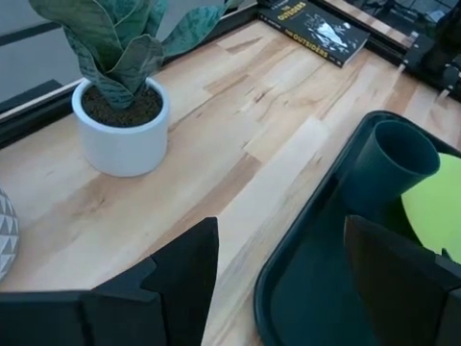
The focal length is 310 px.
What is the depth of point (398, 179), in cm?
33.2
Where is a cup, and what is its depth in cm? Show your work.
Location: (408, 157)
Edges: (341, 190), (424, 136)
Size in the image = sqrt((424 - 341)**2 + (190 - 136)**2) = 99 px
Real size ~ 11.6 cm
Depth = focal length * real size / size in the image = 310 * 11.6 / 99 = 36.3 cm
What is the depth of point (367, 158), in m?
0.35
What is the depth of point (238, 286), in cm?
31.2
